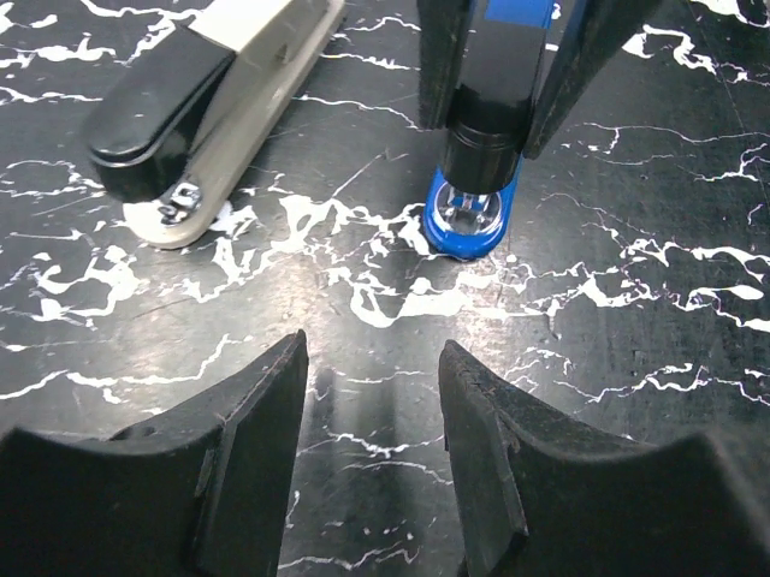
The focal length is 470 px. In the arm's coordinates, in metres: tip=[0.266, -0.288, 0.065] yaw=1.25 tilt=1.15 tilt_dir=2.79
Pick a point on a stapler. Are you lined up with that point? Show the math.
Stapler: at (175, 135)
Spot straight below the gripper: (363, 369)
Offset right in the image ≈ -0.068 m
Offset up in the image ≈ 0.072 m
Image right, in the arm's axes = (cos(yaw), sin(yaw)) = (cos(1.25), sin(1.25)) = (0.315, 0.949)
Image up, in the arm's axes = (-sin(yaw), cos(yaw)) = (-0.949, 0.315)
Move = offset right · image right + offset up · image up = -0.068 · (0.315, 0.949) + 0.072 · (-0.949, 0.315) = (-0.090, -0.042) m
Target = tip + move = (0.266, -0.288) + (-0.090, -0.042) = (0.176, -0.330) m
Length of the move = √((-0.090)² + (-0.042)²) = 0.099 m
Lined up (within 0.02 m)? 0.099 ≥ 0.02, so no
